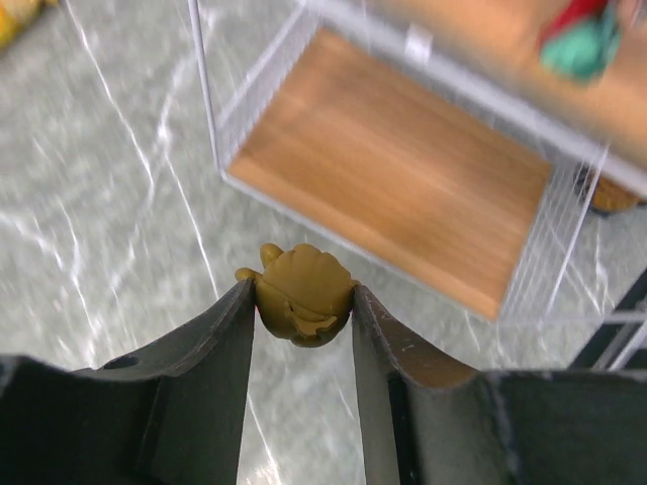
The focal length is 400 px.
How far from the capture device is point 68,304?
1.073 ft

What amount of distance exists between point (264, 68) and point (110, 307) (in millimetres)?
240

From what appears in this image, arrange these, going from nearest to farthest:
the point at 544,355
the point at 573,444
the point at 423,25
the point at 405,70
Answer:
the point at 573,444 < the point at 423,25 < the point at 544,355 < the point at 405,70

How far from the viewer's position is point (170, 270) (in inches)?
13.65

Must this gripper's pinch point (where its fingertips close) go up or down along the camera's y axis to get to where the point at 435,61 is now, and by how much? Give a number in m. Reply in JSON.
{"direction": "up", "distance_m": 0.088}

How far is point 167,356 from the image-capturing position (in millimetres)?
79

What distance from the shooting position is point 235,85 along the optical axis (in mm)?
393

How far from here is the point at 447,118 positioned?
41.5 centimetres

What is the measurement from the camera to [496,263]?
388mm

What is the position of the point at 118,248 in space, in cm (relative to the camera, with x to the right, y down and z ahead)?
(-17.7, 0.3, 34.3)

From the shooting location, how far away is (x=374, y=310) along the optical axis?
11.3 cm

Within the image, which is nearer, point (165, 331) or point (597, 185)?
point (165, 331)

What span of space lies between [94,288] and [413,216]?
294mm

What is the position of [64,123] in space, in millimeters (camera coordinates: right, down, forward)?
(-235, -111, 357)

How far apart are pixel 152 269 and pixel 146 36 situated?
233mm

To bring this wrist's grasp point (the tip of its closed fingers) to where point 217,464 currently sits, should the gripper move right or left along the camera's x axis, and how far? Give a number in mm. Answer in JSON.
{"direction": "left", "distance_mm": 18}

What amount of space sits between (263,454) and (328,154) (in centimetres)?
27.4

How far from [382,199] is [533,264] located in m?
0.176

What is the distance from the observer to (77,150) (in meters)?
0.354

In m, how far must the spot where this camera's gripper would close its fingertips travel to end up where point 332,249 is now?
0.227

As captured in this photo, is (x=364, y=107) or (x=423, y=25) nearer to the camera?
(x=423, y=25)

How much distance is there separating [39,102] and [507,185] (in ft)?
1.506

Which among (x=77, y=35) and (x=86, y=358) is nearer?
(x=86, y=358)

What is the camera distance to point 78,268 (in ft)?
1.097

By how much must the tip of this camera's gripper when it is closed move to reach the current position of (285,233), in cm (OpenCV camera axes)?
(-2.8, -2.8, 22.2)

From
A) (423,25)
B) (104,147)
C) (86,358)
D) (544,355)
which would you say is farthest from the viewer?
(544,355)

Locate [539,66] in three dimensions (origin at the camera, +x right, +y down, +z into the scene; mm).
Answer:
(79, -65, 143)
